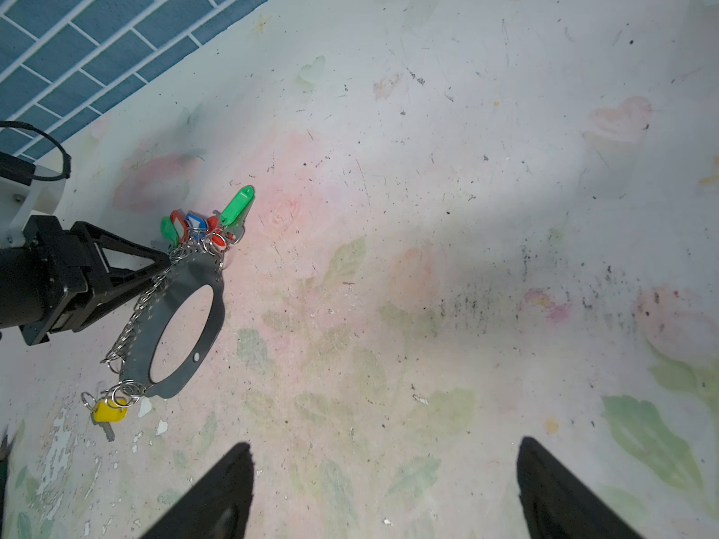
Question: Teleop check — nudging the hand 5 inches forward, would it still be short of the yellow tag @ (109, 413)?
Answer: Yes

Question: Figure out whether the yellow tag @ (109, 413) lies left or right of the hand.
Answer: left

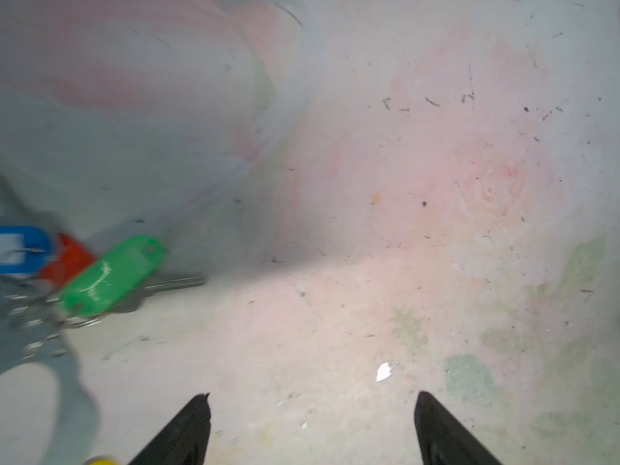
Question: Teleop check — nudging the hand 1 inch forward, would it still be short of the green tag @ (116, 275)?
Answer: Yes

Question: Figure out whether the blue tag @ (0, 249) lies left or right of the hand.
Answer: left

